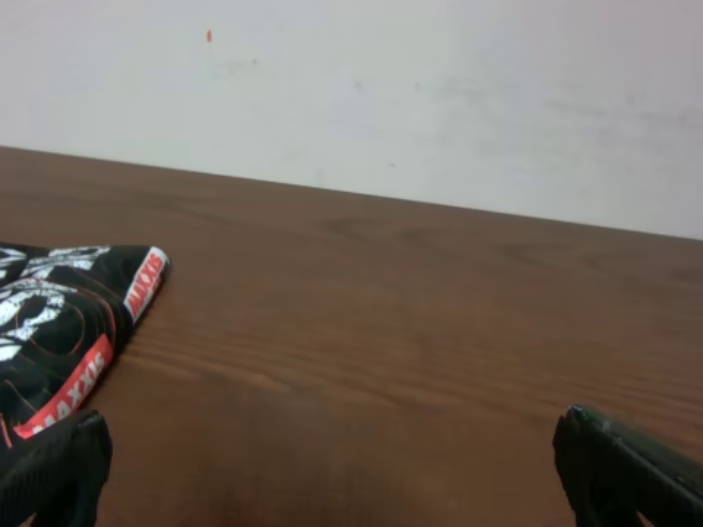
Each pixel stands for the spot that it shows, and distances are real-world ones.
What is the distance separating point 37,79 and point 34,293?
0.42 metres

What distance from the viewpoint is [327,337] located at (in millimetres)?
373

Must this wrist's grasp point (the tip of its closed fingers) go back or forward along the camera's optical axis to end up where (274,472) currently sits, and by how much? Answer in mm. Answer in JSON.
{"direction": "forward", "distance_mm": 173}

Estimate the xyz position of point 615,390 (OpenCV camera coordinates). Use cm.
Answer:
(19.9, 9.6, 36.4)

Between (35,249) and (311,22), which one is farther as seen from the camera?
(311,22)

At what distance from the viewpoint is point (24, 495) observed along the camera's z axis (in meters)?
0.07

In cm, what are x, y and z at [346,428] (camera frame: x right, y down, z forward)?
(-0.3, 10.4, 30.1)

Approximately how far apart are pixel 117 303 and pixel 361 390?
0.18 m

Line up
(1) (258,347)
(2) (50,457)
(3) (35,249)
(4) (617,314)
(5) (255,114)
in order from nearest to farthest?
(2) (50,457) → (1) (258,347) → (3) (35,249) → (4) (617,314) → (5) (255,114)

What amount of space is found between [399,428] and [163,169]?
0.47 m

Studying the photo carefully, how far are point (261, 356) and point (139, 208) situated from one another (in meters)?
0.27

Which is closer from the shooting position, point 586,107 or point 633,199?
point 586,107

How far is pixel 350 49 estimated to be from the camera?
0.53 meters

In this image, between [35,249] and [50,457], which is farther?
[35,249]

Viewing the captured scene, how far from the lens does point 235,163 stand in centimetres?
60.7

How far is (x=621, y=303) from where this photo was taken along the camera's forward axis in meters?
0.47

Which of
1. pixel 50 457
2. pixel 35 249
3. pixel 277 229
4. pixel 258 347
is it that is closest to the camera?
pixel 50 457

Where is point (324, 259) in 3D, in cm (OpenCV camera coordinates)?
(-2.7, -0.4, 47.0)

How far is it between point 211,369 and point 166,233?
20.3 centimetres

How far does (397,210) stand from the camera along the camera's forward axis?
1.949 ft

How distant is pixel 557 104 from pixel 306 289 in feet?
1.18

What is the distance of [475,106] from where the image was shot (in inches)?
21.66

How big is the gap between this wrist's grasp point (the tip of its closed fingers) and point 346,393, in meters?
0.24

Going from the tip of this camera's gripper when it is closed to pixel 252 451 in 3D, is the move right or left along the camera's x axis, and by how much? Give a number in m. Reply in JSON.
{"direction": "left", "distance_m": 0.054}

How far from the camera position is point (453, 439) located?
30.5 centimetres

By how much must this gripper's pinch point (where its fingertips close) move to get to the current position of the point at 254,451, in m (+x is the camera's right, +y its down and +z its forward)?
(-0.053, 0.077, 0.182)

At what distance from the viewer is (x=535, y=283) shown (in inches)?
19.07
